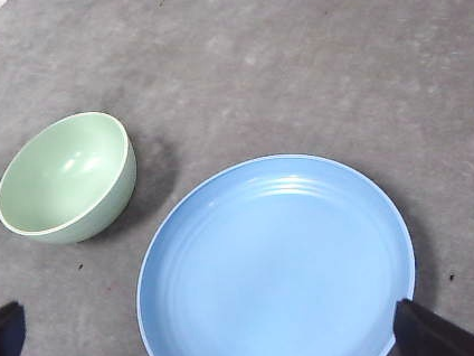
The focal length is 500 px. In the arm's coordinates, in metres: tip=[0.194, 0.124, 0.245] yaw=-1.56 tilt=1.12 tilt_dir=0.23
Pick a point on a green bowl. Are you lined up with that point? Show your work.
Green bowl: at (67, 185)
Going straight down, the gripper lands: below the image
Offset right in the image ≈ -0.250 m
Offset up in the image ≈ 0.290 m
Image right, in the arm's axes = (cos(yaw), sin(yaw)) = (cos(-1.56), sin(-1.56)) = (0.011, -1.000)
Image up, in the arm's axes = (-sin(yaw), cos(yaw)) = (1.000, 0.011)
Move = offset right × image right + offset up × image up = -0.250 × (0.011, -1.000) + 0.290 × (1.000, 0.011) = (0.287, 0.253) m
Target = tip + move = (0.194, 0.124) + (0.287, 0.253) = (0.481, 0.377) m
Distance to move = √(0.287² + 0.253²) = 0.383 m
Lined up (within 0.02 m)? 0.383 ≥ 0.02, so no
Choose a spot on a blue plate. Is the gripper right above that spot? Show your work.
Blue plate: at (275, 272)
Going straight down, the gripper lands: below the image
Offset right in the image ≈ -0.039 m
Offset up in the image ≈ 0.140 m
Image right, in the arm's axes = (cos(yaw), sin(yaw)) = (cos(-1.56), sin(-1.56)) = (0.011, -1.000)
Image up, in the arm's axes = (-sin(yaw), cos(yaw)) = (1.000, 0.011)
Move = offset right × image right + offset up × image up = -0.039 × (0.011, -1.000) + 0.140 × (1.000, 0.011) = (0.140, 0.041) m
Target = tip + move = (0.194, 0.124) + (0.140, 0.041) = (0.334, 0.165) m
Distance to move = √(0.140² + 0.041²) = 0.146 m
Lined up (within 0.02 m)? 0.146 ≥ 0.02, so no
